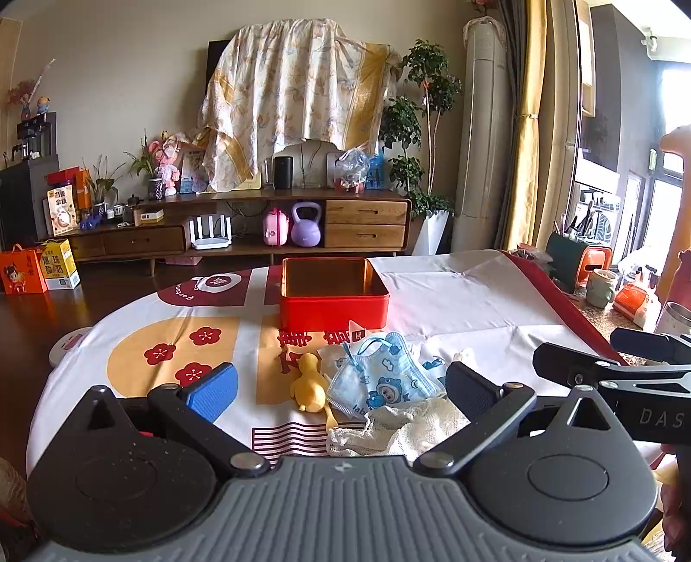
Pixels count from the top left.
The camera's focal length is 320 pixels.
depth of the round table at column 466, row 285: 0.72 m.
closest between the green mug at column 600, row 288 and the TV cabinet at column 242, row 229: The green mug.
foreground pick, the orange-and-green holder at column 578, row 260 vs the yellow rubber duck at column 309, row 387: The yellow rubber duck.
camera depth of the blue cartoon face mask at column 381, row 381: 0.35 m.
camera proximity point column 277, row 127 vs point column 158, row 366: Point column 158, row 366.
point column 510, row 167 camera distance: 1.69 m.
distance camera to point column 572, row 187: 1.54 m.
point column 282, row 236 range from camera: 1.85 m.
